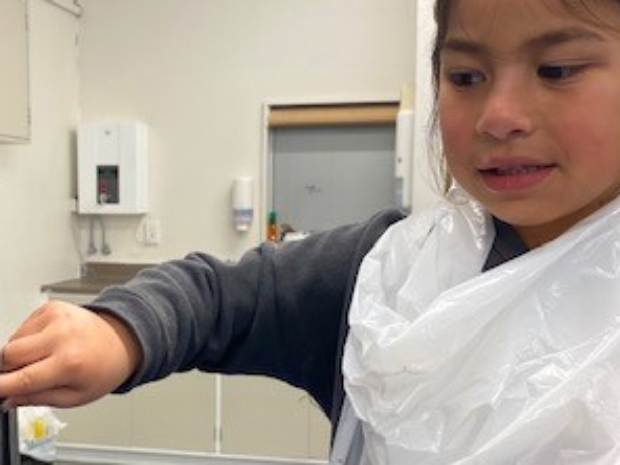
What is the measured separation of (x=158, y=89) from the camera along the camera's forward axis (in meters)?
4.70

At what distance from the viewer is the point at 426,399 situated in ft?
2.37

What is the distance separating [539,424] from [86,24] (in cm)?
444

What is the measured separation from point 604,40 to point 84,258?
4265 millimetres

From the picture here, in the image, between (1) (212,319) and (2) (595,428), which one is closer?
(2) (595,428)

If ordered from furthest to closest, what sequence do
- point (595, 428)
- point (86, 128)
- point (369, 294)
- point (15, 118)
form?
point (86, 128) → point (15, 118) → point (369, 294) → point (595, 428)

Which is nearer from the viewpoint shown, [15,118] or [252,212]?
[15,118]

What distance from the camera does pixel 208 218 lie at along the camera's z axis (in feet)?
15.3

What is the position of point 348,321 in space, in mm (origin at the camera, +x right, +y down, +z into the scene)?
(33, 79, 832)

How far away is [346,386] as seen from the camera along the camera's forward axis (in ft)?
2.52

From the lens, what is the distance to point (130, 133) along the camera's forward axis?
455 centimetres

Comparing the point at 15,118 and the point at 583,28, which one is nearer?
the point at 583,28

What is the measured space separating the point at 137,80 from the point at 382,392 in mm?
4172

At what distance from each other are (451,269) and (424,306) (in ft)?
0.16

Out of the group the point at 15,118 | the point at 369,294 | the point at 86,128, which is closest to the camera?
the point at 369,294

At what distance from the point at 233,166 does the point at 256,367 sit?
3.78 metres

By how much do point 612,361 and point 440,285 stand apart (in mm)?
152

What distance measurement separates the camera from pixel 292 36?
15.1 feet

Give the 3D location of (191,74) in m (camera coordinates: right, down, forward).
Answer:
(-0.59, -0.78, 4.68)

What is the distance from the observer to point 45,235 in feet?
14.1

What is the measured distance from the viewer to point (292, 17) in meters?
4.61

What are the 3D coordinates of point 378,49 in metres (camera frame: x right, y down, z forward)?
(0.30, -0.84, 4.56)

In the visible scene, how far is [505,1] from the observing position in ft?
2.40
